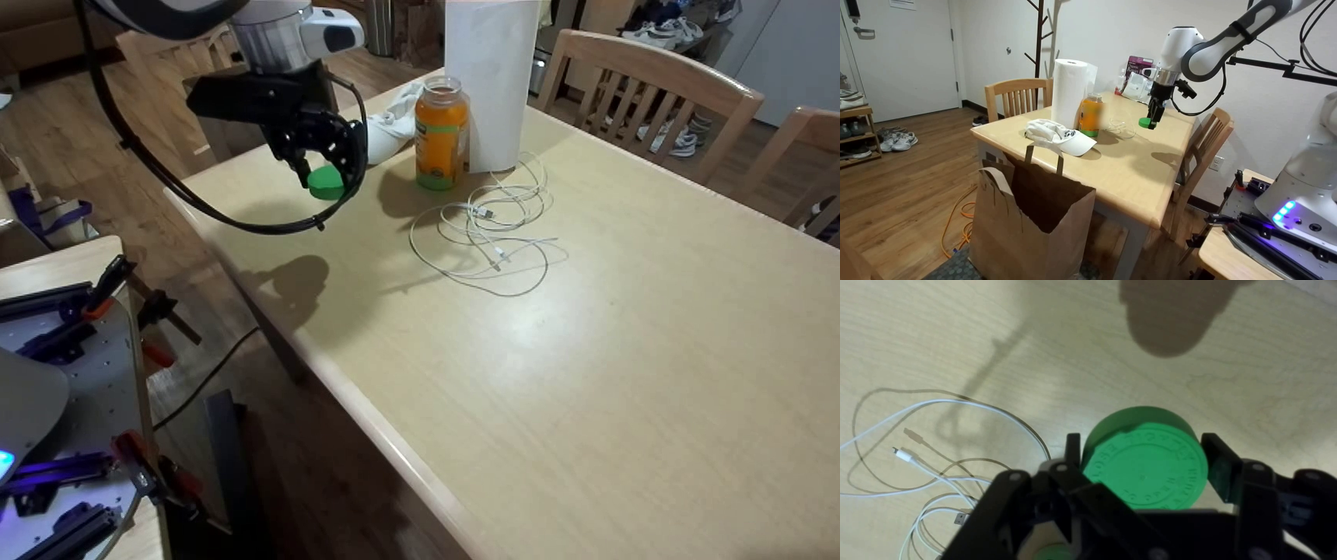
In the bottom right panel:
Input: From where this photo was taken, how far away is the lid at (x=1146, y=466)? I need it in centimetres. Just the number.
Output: 15.2
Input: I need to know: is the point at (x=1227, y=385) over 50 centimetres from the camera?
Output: No.
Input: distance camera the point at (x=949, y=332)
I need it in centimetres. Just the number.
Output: 27.3
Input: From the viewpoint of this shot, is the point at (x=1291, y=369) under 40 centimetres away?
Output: Yes.
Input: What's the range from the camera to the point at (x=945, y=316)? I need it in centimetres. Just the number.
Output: 26.9
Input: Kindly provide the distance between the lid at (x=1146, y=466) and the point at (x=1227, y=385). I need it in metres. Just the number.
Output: 0.156
